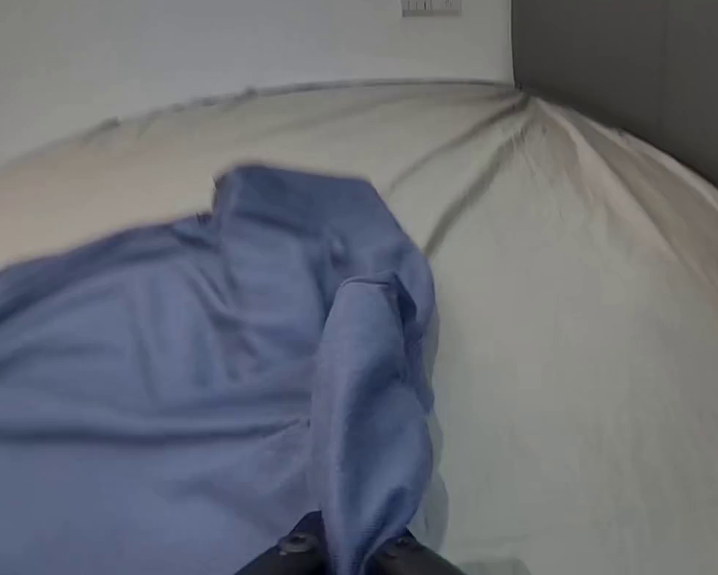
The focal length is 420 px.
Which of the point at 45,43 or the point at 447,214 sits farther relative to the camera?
the point at 45,43

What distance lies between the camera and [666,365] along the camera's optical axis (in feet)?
0.675

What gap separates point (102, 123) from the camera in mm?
1189

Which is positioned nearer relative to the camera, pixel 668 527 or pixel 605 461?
pixel 668 527

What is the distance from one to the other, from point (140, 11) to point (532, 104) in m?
1.137

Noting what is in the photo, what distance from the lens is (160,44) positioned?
107.1cm

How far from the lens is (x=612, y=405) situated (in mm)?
189

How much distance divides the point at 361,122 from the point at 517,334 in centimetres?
56.7

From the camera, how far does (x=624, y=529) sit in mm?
135

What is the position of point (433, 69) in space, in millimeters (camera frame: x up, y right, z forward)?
(663, 221, 1156)

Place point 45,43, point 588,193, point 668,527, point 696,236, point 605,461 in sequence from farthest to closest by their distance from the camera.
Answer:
point 45,43, point 588,193, point 696,236, point 605,461, point 668,527

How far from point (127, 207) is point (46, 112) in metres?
1.153

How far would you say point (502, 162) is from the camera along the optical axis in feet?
1.604

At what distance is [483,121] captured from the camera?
2.195 feet

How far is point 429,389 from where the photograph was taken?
0.689ft

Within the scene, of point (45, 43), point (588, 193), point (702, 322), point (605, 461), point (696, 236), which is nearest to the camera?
point (605, 461)

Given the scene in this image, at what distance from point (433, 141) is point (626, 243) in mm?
328

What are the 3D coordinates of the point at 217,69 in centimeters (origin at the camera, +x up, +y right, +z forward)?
(67.4, -42.3, 113.5)

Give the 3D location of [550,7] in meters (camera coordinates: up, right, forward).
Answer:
(0.676, 0.447, 0.796)

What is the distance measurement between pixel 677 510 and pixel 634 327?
0.423 ft

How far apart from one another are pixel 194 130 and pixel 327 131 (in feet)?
1.127

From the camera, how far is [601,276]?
28.2 cm

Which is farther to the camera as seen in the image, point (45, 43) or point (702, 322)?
point (45, 43)
